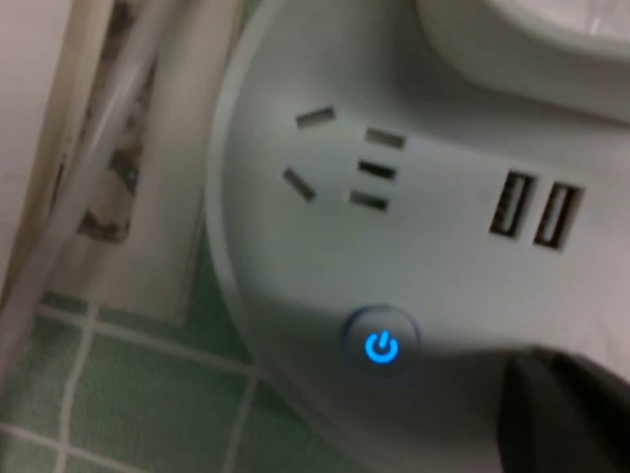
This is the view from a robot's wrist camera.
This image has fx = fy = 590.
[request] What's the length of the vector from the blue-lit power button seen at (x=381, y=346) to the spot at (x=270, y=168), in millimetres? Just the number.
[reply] 50
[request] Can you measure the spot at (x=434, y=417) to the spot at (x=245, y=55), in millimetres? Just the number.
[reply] 97
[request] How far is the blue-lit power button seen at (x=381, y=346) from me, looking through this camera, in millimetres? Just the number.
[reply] 144
